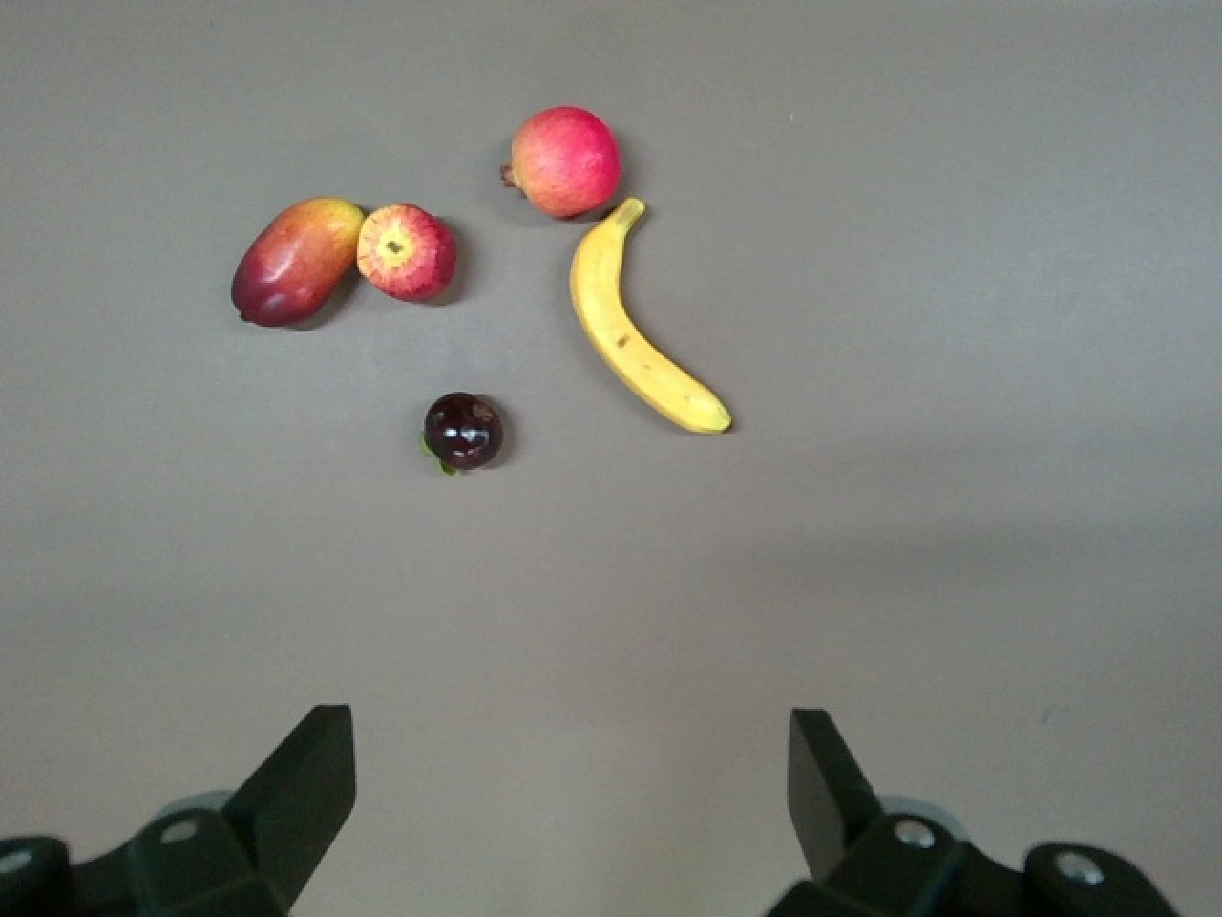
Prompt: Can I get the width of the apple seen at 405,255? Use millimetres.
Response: Approximately 69 mm.

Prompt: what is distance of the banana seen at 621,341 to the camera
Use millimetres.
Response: Approximately 558 mm.

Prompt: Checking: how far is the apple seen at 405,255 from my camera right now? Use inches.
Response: Approximately 21.0 in.

